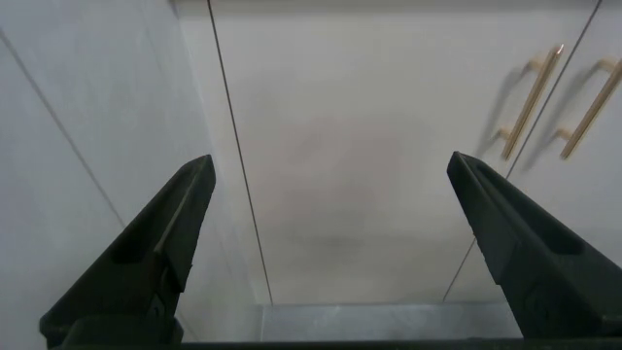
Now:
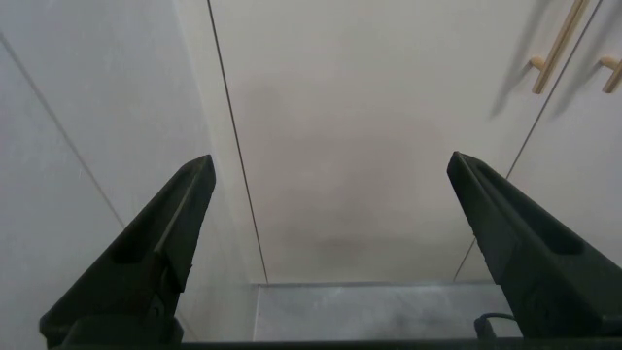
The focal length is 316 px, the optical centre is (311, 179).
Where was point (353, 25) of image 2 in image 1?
[346, 108]
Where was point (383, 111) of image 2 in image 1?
[374, 169]
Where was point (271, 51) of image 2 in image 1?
[278, 127]
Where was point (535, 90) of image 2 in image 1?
[503, 155]
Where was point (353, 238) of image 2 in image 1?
[350, 267]
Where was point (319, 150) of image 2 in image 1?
[319, 199]
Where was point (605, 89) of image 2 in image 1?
[563, 154]
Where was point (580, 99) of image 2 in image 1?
[544, 159]
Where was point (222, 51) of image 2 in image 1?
[236, 127]
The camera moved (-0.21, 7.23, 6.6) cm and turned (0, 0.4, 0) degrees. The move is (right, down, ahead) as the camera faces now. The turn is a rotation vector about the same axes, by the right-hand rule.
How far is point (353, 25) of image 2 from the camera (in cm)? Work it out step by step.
Match in image 1: (346, 108)
Lens distortion: small
Without the rotation = (346, 108) rotated by (0, -0.4, 0) degrees = (344, 108)
Disparity in y = 108 - 25 = 83 px
Pixels from centre = 108 - 179 = -71 px
Depth = (focal length * move down - pixels from centre * move ahead) / disparity = (316 * 7.23 - (-71) * 6.6) / 83 = (2284.68 - (-468.6)) / 83 = 2753.28 / 83 = 33.2 cm
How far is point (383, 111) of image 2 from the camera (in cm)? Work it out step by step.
Match in image 1: (374, 169)
Lens distortion: small
Without the rotation = (374, 169) rotated by (0, -0.4, 0) degrees = (372, 169)
Disparity in y = 169 - 111 = 58 px
Pixels from centre = 169 - 179 = -10 px
Depth = (focal length * move down - pixels from centre * move ahead) / disparity = (316 * 7.23 - (-10) * 6.6) / 58 = (2284.68 - (-66)) / 58 = 2350.68 / 58 = 40.5 cm
